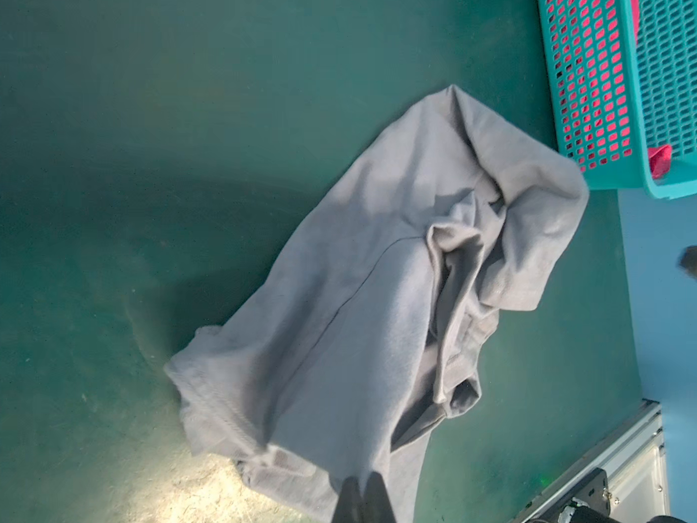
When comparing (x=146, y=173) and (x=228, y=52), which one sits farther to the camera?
(x=228, y=52)

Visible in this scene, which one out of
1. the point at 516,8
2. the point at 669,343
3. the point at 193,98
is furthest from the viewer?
the point at 669,343

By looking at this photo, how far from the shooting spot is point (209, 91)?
0.253 metres

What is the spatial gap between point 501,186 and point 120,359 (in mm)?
351

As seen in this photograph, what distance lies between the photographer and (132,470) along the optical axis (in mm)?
210

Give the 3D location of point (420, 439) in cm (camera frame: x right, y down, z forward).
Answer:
(6.9, 15.8, 30.4)

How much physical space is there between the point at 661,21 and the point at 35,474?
0.832 m

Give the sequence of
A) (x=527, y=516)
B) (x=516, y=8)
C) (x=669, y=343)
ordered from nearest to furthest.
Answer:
(x=527, y=516), (x=516, y=8), (x=669, y=343)

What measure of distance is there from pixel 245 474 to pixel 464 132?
348mm

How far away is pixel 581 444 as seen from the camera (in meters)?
0.446

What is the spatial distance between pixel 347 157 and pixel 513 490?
40.1 cm

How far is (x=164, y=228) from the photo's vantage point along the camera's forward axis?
232mm

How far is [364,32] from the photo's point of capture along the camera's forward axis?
31.9 centimetres

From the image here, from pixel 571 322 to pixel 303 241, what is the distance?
1.323 feet

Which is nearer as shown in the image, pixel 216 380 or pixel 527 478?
pixel 216 380

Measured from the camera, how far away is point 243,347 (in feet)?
0.759

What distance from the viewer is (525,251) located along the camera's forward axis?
317mm

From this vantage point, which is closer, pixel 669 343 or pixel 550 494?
pixel 550 494

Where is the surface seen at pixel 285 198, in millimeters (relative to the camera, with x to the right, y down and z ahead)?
(-49, -45, 272)

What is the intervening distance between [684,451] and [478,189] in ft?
1.931

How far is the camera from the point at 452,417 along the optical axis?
1.106 ft

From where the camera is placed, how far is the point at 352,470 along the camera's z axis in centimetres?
13.7

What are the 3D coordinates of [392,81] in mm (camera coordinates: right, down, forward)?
(42, -159, 330)
